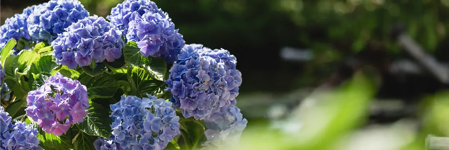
Query: distance from camera to the pink hydrangea flower cluster?
(A) 5 feet (B) 3 feet (C) 7 feet (D) 2 feet
Result: A
